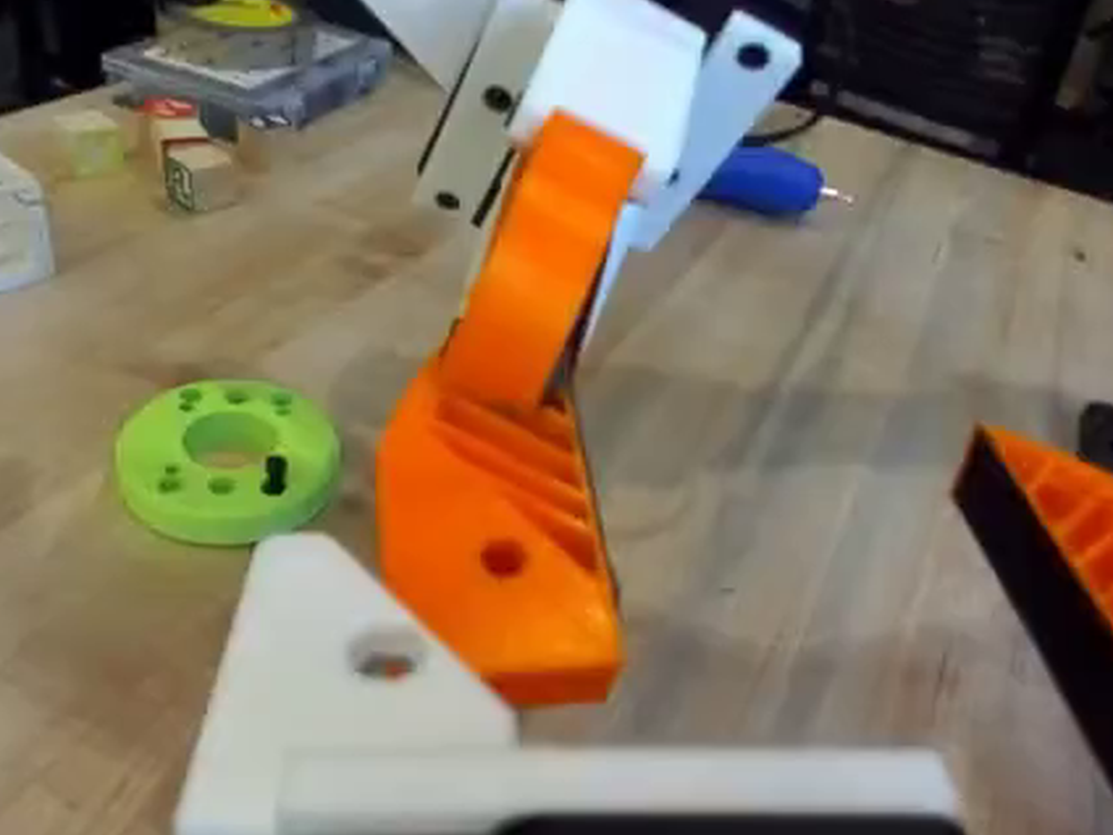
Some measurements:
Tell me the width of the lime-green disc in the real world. 8.6 cm.
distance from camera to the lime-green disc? 41.3 cm.
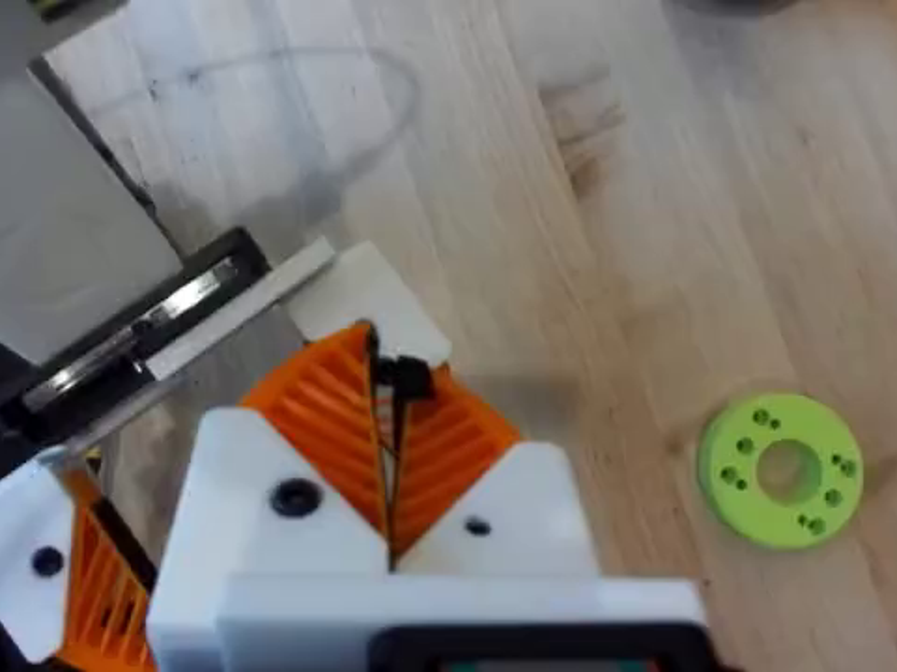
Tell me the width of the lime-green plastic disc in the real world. 9.1 cm.
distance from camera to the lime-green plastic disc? 38.8 cm.
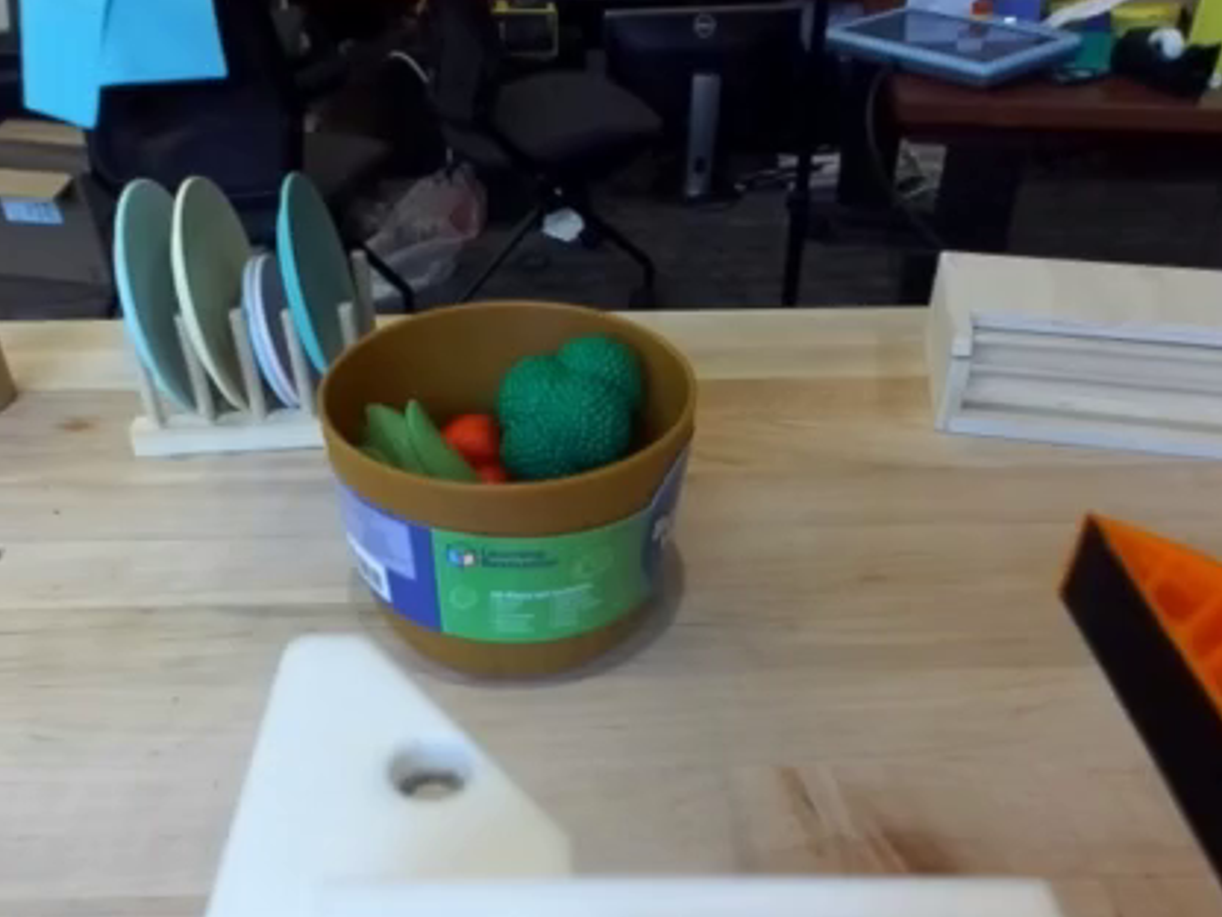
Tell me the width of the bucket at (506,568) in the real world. 11.7 cm.
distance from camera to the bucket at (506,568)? 36.3 cm.
